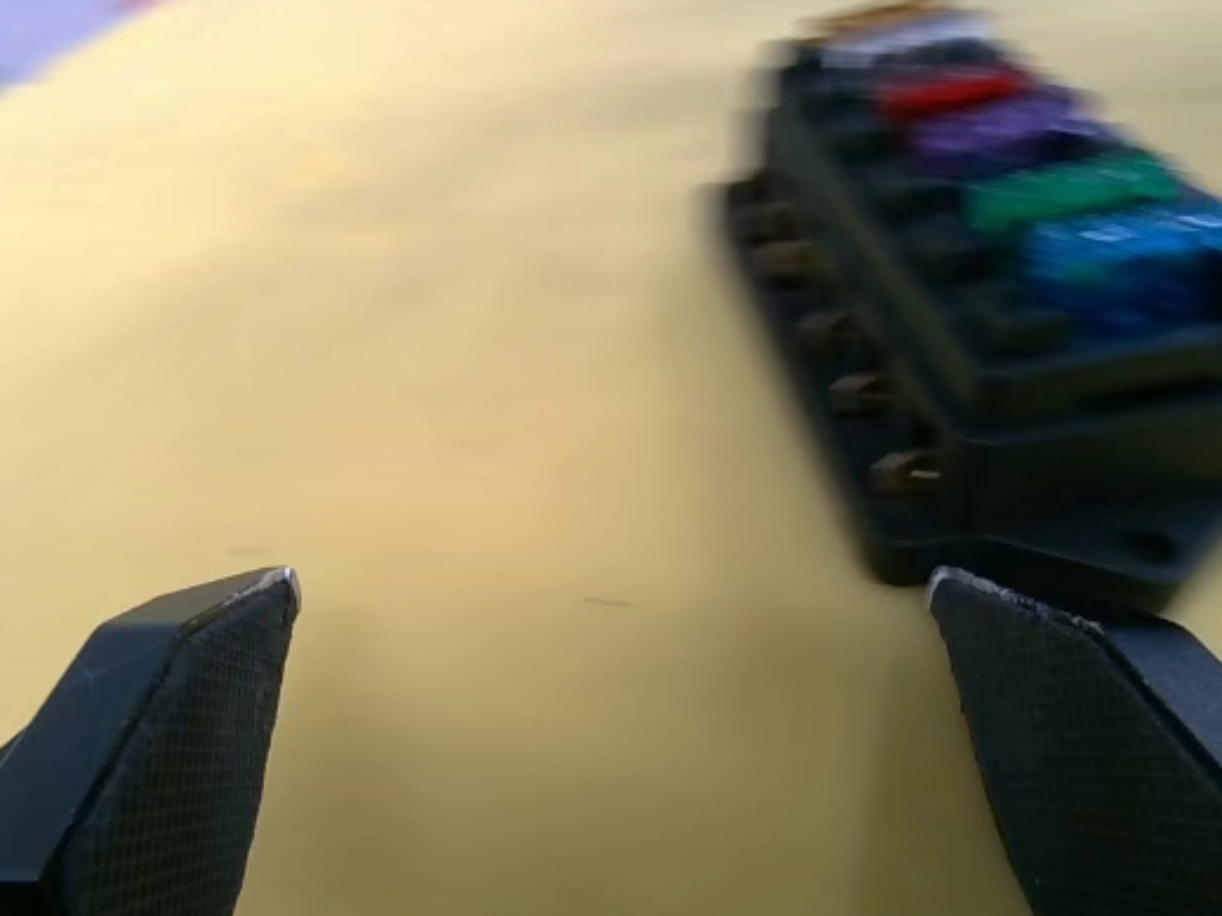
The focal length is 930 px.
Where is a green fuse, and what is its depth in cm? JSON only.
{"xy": [1117, 180], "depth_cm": 10.5}
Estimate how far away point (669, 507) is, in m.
0.125
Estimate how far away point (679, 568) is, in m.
0.116
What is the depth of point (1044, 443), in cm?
9.7
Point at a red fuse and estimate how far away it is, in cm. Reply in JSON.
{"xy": [917, 97], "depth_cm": 12.3}
